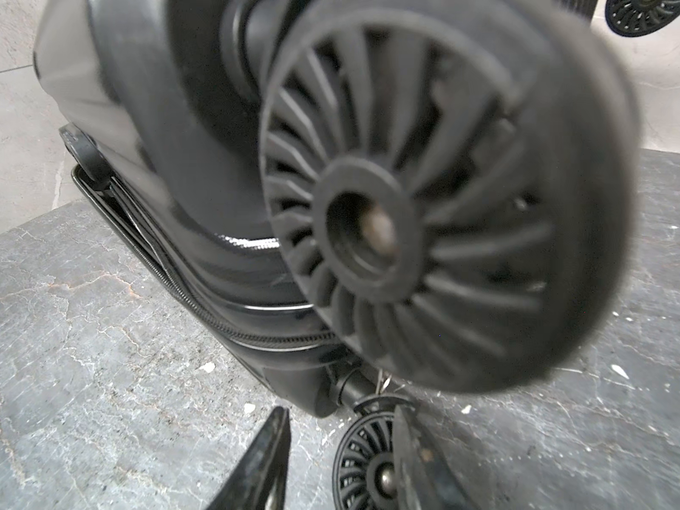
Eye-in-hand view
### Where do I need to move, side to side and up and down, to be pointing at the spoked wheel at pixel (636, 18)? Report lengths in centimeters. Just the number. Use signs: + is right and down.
25.2, -15.0

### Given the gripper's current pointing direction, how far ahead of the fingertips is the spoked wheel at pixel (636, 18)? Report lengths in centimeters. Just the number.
25.2

